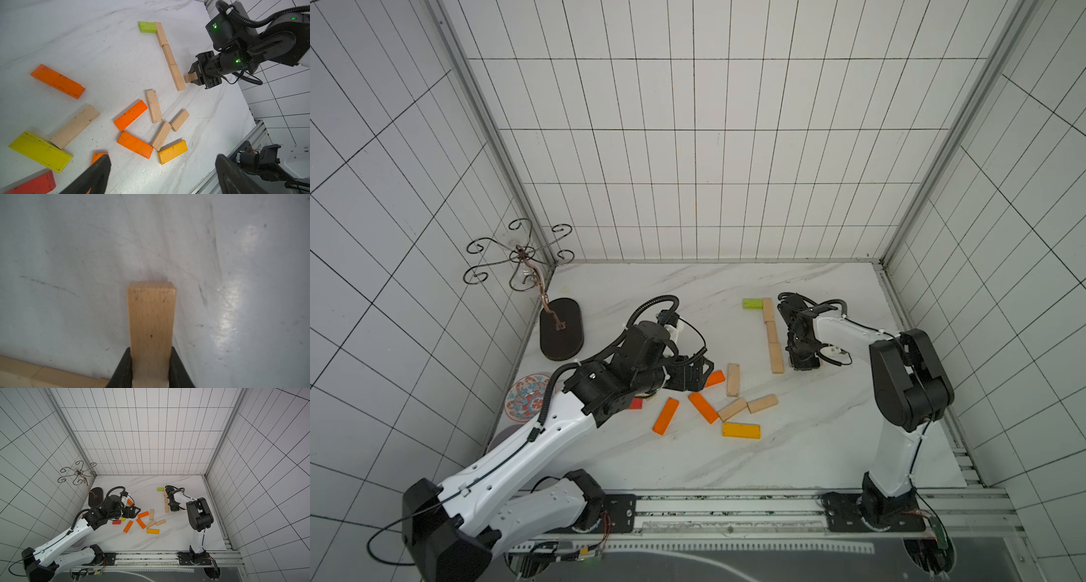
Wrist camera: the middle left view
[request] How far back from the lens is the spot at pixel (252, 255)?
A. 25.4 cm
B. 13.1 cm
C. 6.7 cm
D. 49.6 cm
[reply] C
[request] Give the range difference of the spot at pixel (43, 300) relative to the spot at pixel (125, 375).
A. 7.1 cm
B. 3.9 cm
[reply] B
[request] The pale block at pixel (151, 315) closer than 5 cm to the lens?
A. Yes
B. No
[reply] B
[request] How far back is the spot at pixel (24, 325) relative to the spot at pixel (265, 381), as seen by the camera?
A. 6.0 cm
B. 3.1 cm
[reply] B
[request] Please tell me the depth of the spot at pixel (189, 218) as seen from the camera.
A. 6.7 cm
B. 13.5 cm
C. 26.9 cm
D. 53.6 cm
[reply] A
